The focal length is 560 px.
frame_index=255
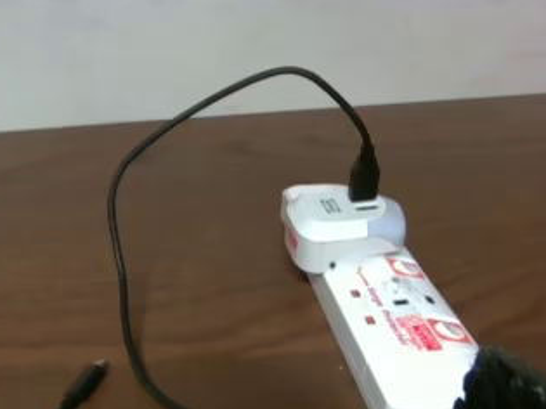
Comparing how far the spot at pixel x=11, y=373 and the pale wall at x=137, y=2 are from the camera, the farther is the pale wall at x=137, y=2.
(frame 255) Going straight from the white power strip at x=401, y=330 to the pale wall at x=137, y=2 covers 15.6 inches.
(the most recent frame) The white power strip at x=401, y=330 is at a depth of 12.4 inches.
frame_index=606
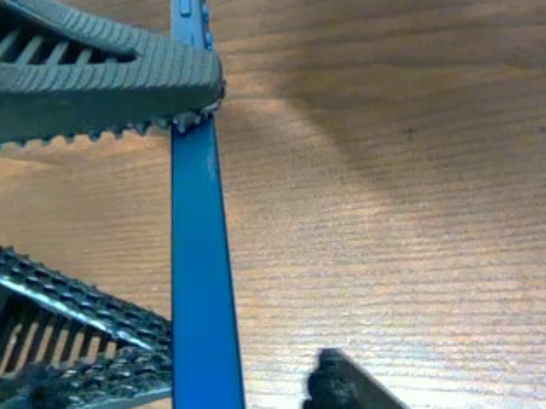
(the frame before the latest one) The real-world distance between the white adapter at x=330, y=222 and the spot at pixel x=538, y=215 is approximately 8.1 inches.
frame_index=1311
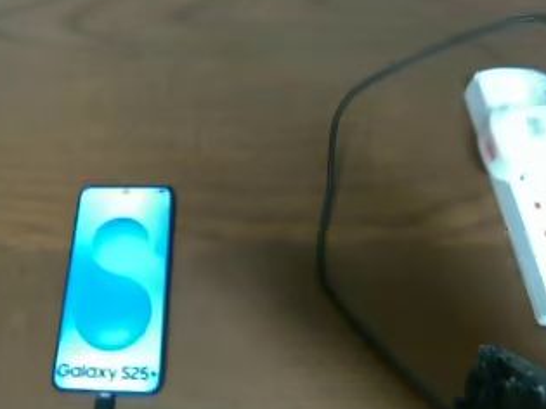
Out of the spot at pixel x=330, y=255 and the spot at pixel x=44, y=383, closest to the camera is the spot at pixel x=44, y=383.
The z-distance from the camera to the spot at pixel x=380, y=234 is 17.4 inches.
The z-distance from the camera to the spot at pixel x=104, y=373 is 14.5 inches.
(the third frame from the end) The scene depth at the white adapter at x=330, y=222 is 13.7 inches.
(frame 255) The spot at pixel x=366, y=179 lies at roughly 14.2 inches from the camera.
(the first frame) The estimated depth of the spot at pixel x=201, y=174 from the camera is 20.0 inches.
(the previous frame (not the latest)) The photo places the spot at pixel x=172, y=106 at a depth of 3.7 inches.
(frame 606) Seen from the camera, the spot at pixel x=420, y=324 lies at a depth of 10.5 inches.
